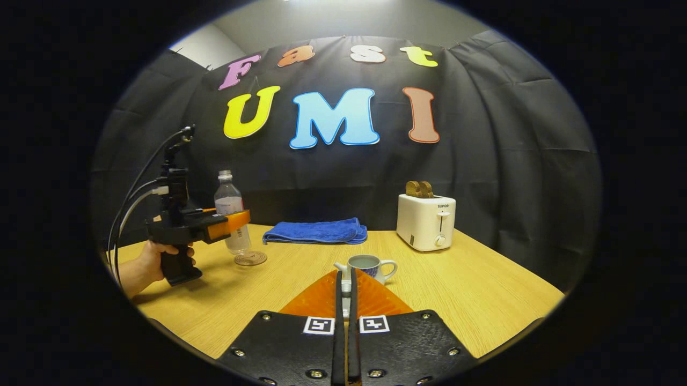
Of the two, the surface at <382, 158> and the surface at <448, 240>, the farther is the surface at <382, 158>.
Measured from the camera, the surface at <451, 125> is 60.5 centimeters away.
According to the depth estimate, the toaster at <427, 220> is 41.0 centimeters from the camera.
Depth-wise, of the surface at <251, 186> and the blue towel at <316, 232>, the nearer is the blue towel at <316, 232>.
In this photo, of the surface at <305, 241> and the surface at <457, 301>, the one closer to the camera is the surface at <457, 301>.
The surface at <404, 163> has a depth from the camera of 63.4 centimeters.
